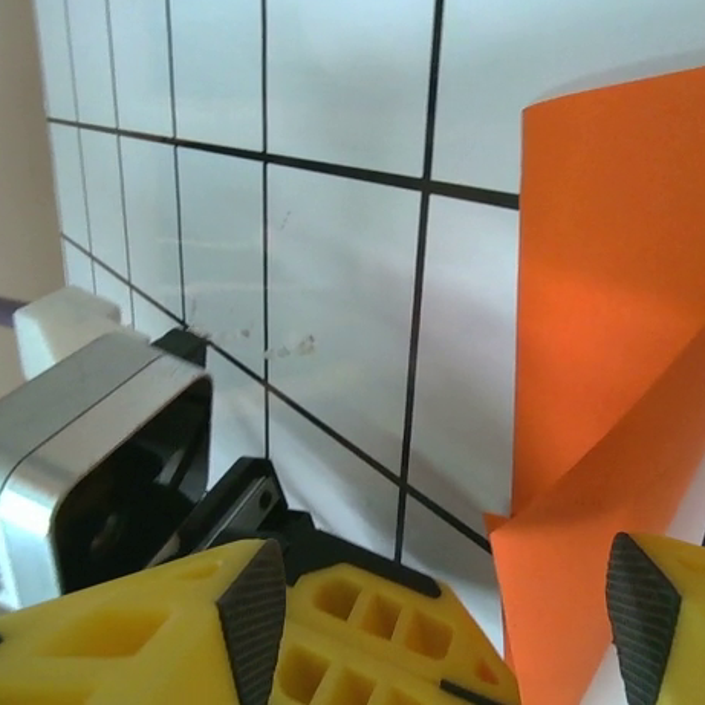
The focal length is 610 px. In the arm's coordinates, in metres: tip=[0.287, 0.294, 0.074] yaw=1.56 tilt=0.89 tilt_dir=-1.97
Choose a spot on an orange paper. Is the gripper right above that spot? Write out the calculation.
Orange paper: at (682, 193)
Where the gripper would land: (650, 468)
Error right in the picture ~ 0.005 m
Error up in the picture ~ 0.058 m
Picture right, in the arm's axes = (cos(yaw), sin(yaw)) = (cos(1.56), sin(1.56)) = (0.011, 1.000)
Picture up, in the arm's axes = (-sin(yaw), cos(yaw)) = (-1.000, 0.011)
Move = error right * picture right + error up * picture up = 0.005 * (0.011, 1.000) + 0.058 * (-1.000, 0.011) = (-0.058, 0.006) m
Goal = tip + move = (0.287, 0.294) + (-0.058, 0.006) = (0.229, 0.300) m
Length of the move = sqrt((-0.058)**2 + 0.006**2) = 0.058 m
Lined up (within 0.02 m)? 0.058 >= 0.02, so no
